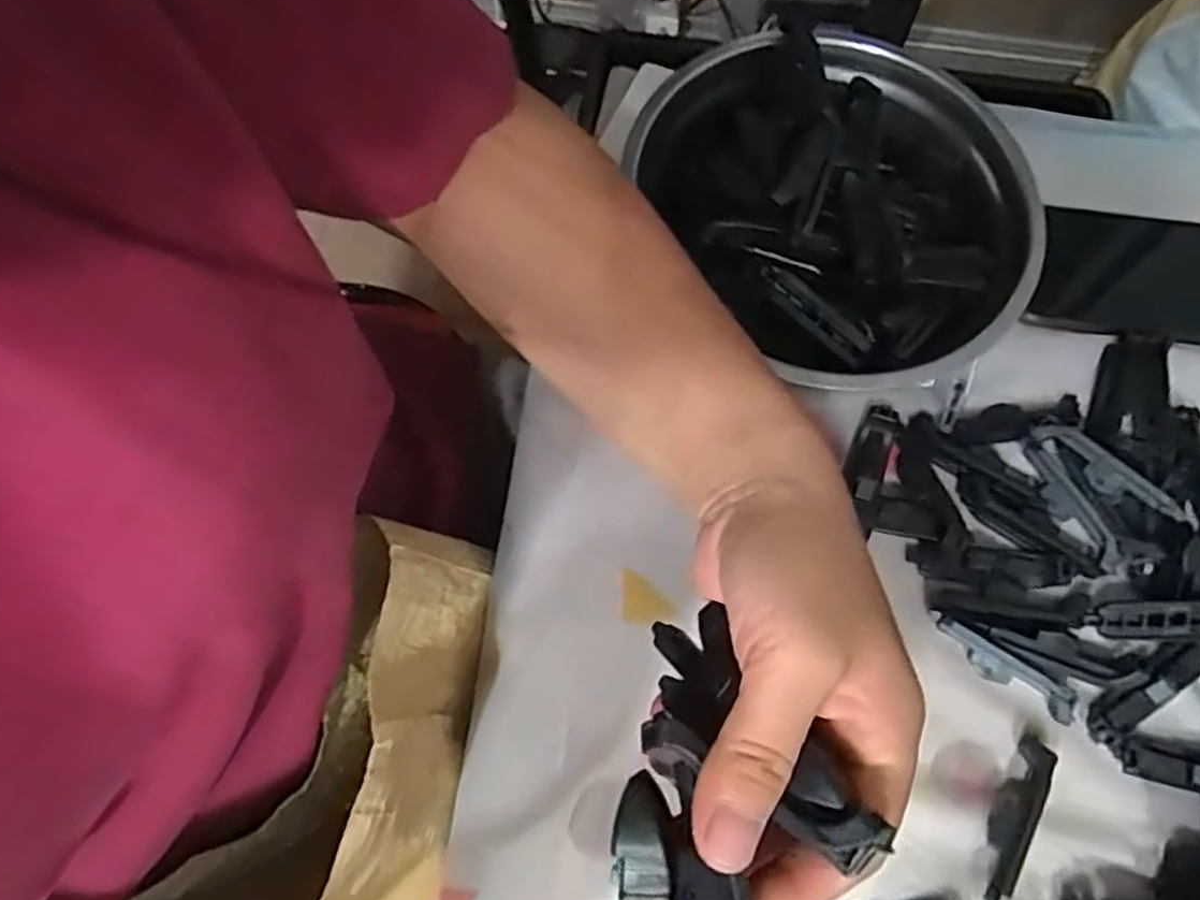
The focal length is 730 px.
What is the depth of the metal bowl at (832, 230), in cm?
36.5
